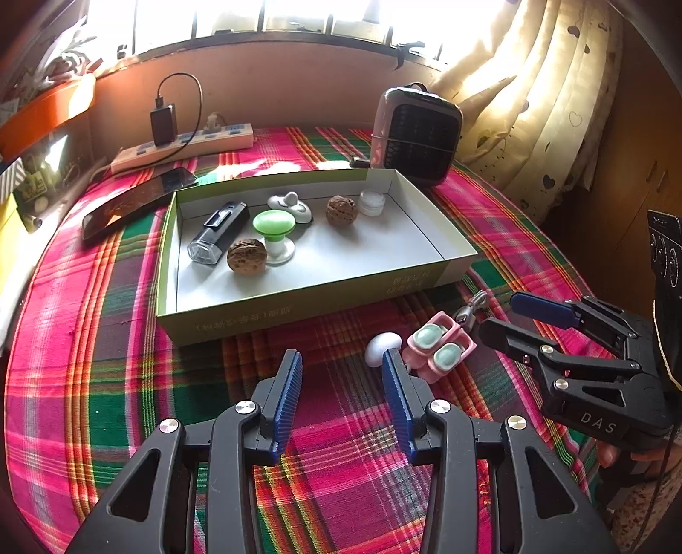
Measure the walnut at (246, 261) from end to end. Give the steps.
Actual span ~ 2.7 cm
Edge pixels: (246, 238), (246, 275)
Apparent span = 275 - 238 = 37 px
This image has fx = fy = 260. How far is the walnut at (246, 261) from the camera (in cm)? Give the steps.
Distance from the camera = focal length * actual span / apparent span = 260 * 2.7 / 37 = 19.0 cm
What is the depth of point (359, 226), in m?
0.25
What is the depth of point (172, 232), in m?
0.18
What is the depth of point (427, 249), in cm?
24.6
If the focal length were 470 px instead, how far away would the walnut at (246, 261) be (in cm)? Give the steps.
Distance from the camera = focal length * actual span / apparent span = 470 * 2.7 / 37 = 34.3 cm
